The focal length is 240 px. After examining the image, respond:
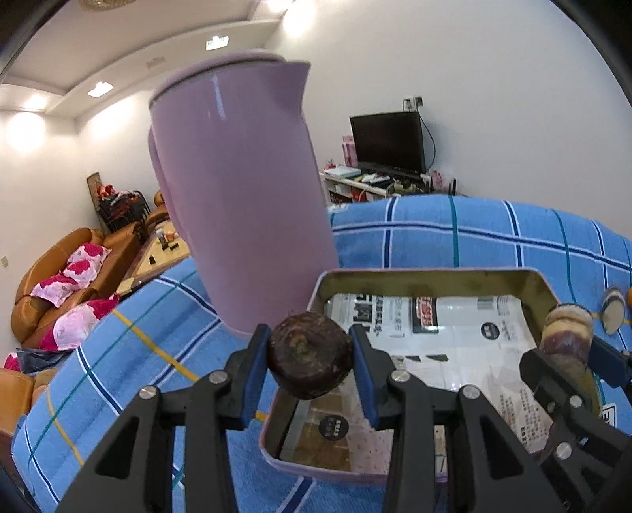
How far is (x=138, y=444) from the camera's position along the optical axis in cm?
4.1

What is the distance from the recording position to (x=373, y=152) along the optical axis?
1759mm

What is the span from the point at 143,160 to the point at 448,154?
4.156 m

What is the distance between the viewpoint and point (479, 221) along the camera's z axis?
0.217 m

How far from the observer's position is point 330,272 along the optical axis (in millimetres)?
195

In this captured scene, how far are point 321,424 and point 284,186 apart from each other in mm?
160

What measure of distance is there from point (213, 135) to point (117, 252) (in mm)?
2817

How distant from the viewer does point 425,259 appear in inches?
9.05

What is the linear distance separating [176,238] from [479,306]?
1805 millimetres

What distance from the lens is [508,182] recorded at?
37.11 inches

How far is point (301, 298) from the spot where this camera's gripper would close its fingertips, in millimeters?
68

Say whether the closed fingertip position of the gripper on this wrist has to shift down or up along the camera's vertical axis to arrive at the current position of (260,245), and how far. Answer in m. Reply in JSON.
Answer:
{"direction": "up", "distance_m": 0.052}

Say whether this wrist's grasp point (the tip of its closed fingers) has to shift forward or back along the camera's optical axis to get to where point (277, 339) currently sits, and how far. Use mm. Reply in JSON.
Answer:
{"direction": "back", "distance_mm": 25}

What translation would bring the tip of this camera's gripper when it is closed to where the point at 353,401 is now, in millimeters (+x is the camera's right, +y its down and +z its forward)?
(30, 55, 14)

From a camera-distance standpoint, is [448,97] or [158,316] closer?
[158,316]

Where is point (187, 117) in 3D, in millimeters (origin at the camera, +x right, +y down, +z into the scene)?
(-76, -96, 114)

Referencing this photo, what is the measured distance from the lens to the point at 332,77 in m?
1.911

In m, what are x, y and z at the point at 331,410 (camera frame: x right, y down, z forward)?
(0.015, 0.094, 0.142)

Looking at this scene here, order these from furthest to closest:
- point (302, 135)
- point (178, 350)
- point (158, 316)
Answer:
point (158, 316) > point (178, 350) > point (302, 135)

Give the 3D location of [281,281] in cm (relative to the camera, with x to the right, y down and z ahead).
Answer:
(-2.1, 0.8, 18.4)

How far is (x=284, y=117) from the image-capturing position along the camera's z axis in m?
0.137

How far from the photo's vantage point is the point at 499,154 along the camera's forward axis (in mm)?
917

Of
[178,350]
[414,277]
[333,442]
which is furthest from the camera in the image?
[178,350]

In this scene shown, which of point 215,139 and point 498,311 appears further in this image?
point 498,311

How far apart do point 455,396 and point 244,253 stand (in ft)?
0.499

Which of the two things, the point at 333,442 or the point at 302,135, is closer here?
the point at 333,442

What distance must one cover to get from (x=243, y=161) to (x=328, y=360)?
0.123 meters
